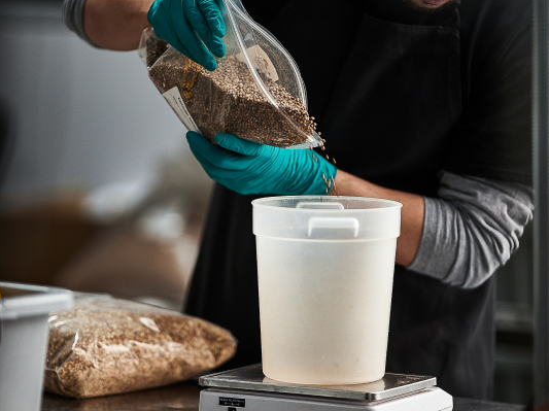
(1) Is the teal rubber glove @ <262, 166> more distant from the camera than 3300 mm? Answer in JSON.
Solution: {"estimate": false}
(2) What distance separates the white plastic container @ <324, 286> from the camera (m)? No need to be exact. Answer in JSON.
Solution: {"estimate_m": 1.22}
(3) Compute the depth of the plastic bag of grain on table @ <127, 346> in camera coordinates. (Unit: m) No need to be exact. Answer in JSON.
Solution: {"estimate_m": 1.51}
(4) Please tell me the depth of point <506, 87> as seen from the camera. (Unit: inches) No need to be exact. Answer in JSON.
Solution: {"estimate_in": 63}
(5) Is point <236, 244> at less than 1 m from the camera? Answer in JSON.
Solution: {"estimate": false}
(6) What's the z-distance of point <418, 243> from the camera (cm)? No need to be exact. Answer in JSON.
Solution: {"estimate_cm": 157}
